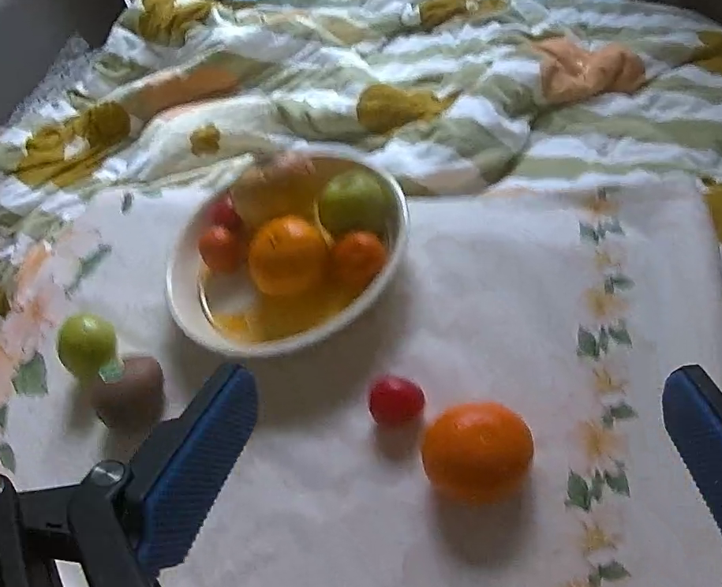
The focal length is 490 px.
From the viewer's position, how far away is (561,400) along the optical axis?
27.1cm

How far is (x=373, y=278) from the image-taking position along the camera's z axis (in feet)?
1.100

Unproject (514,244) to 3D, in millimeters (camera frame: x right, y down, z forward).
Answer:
(115, -36, 349)

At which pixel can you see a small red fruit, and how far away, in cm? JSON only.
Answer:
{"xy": [395, 399], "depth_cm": 27.6}

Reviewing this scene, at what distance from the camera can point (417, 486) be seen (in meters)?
0.265

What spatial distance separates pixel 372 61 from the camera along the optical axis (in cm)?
95.4

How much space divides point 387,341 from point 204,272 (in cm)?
17.2

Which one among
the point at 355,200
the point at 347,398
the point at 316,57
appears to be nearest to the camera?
the point at 347,398

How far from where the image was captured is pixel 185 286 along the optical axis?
375mm

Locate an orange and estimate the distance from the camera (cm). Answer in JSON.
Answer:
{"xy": [476, 450], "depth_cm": 22.8}

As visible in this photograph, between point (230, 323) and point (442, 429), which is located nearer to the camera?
point (442, 429)

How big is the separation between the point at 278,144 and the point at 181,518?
0.800m

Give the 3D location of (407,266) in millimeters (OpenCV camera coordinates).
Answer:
(35, -20, 361)

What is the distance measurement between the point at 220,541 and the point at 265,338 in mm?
146

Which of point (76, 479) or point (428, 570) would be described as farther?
point (76, 479)

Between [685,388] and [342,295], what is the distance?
0.277 meters

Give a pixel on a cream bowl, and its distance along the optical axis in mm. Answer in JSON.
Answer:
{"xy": [185, 311], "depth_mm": 352}

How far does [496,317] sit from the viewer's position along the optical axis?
0.317m

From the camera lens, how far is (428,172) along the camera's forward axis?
605 mm

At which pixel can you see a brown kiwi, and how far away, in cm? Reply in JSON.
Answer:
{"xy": [129, 391], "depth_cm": 31.0}

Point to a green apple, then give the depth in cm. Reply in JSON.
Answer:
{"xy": [87, 344], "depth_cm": 33.9}

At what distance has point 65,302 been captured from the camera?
435mm
